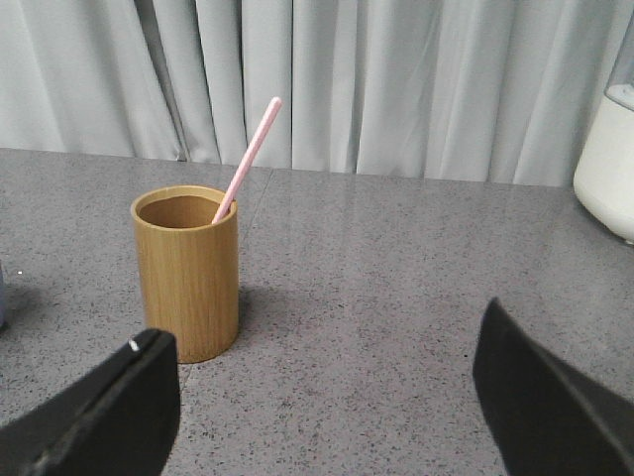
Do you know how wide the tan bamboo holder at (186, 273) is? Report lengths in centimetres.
Somewhere near 7.7 cm.
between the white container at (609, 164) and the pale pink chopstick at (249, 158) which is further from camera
It's the white container.
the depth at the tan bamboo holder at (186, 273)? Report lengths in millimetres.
It's roughly 376 mm from the lens.
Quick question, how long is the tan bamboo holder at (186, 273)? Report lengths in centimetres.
Somewhere around 15.1 cm.
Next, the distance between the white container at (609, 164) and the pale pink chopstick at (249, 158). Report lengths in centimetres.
Just about 50.6 cm.
